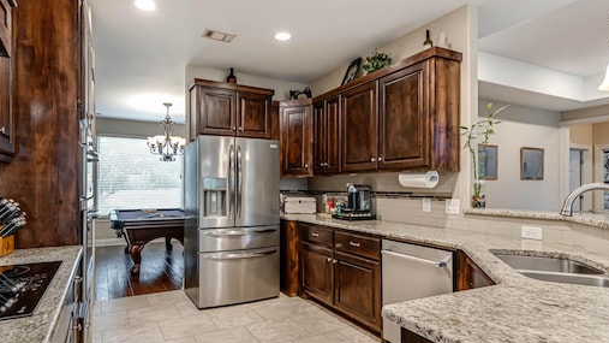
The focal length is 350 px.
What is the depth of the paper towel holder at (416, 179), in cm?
299.6
